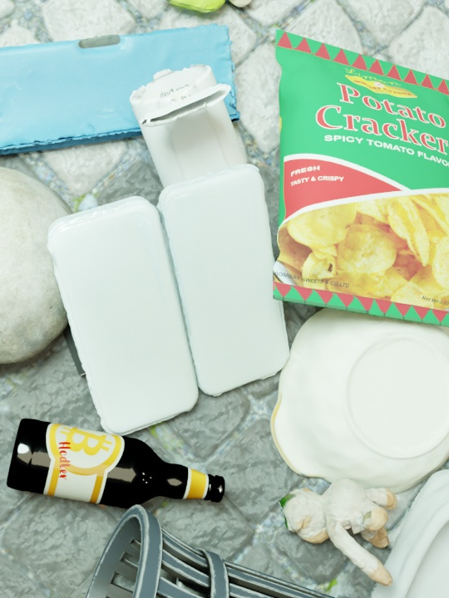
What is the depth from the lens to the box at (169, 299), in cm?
64.1
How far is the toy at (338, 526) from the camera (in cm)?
67.0
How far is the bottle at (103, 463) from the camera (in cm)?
64.8
